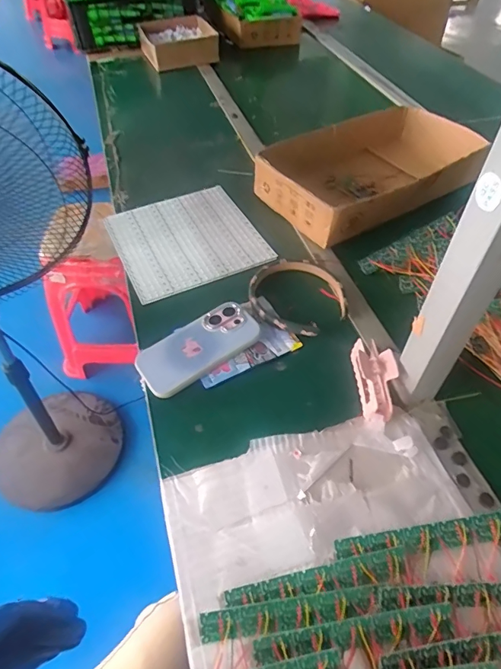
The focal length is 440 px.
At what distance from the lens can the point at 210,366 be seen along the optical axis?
56.9cm

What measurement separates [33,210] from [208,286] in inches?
10.95

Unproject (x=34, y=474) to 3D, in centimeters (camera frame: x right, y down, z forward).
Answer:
(-58.0, 37.5, 117.6)

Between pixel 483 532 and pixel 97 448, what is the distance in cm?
104.4

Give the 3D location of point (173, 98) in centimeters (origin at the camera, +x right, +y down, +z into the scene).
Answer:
(-20.2, -61.5, 114.2)

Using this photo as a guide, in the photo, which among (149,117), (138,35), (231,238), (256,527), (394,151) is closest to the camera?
(256,527)

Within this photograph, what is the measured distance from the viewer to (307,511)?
0.455 m

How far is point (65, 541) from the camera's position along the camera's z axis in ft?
3.647

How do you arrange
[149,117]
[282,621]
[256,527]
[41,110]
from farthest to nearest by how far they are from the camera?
[149,117]
[41,110]
[256,527]
[282,621]

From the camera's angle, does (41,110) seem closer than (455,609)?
No

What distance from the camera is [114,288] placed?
3.934 feet

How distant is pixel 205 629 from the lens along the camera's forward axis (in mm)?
380

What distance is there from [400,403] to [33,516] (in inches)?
40.86

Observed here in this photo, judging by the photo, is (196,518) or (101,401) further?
(101,401)

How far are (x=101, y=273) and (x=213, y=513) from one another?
0.820 metres

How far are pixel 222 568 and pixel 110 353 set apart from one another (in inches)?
40.81

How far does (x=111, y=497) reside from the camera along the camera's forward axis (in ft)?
3.769

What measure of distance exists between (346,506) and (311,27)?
5.017 ft

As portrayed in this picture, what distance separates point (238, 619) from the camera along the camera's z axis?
383mm

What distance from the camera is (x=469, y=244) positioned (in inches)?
14.55

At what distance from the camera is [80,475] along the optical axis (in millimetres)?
1192

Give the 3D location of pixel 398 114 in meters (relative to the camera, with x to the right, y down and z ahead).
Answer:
(0.316, -0.469, 0.934)

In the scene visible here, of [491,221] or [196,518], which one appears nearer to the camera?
[491,221]
